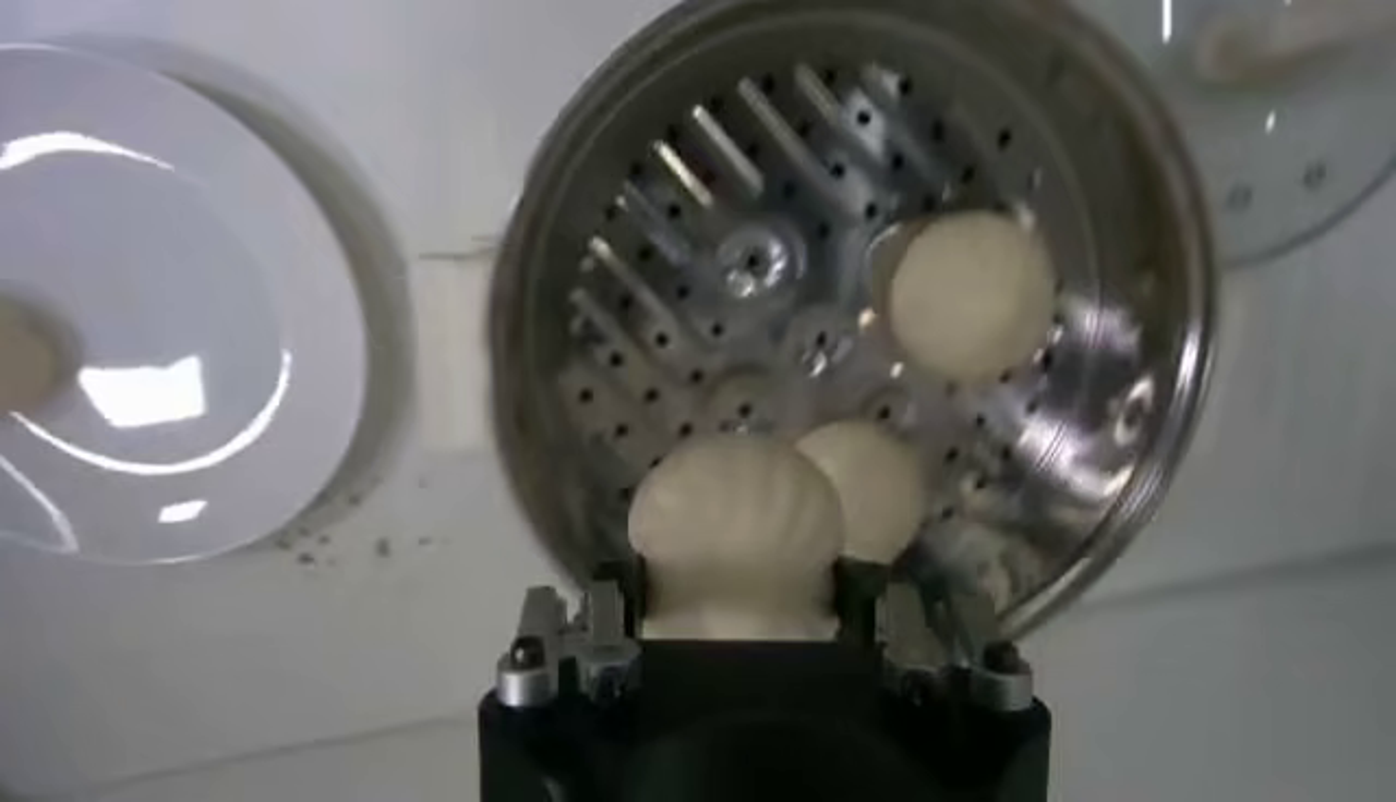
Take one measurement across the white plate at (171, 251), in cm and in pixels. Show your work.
Real size ~ 31.1 cm
Opposite edges: (184, 88), (184, 559)
Size in the image = 559 - 88 = 471 px
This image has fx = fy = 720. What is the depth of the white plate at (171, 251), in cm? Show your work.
Distance = focal length * real size / size in the image = 720 * 31.1 / 471 = 47.5 cm
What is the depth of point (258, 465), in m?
0.487
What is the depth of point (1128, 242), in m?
0.312
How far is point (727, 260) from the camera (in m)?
0.343
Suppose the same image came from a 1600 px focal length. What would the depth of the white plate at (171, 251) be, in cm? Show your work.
Distance = focal length * real size / size in the image = 1600 * 31.1 / 471 = 105.6 cm
